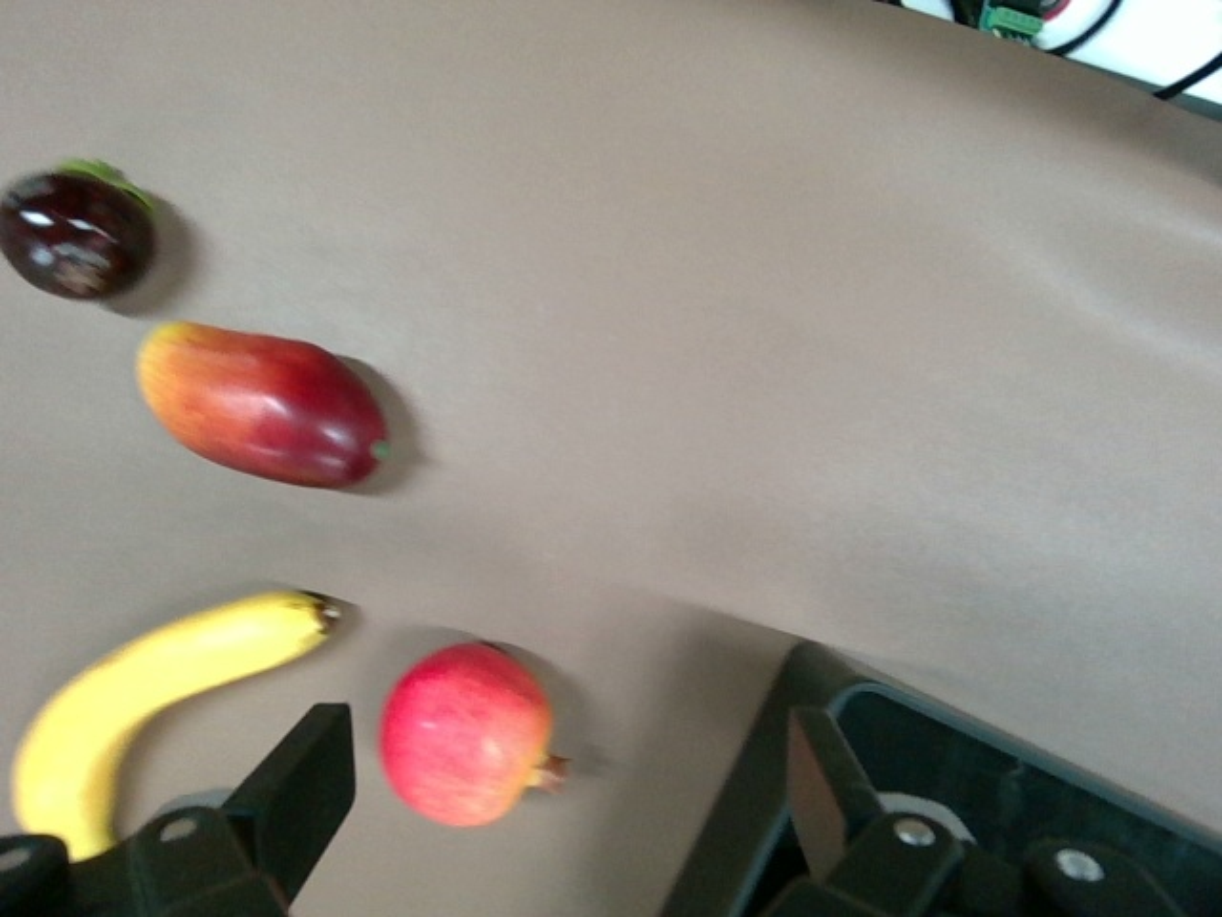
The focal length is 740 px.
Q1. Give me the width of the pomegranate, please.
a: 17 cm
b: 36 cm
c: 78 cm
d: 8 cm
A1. d: 8 cm

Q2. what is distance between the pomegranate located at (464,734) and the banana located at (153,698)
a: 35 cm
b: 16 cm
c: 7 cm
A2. b: 16 cm

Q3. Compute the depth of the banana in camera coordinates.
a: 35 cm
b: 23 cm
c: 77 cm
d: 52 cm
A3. a: 35 cm

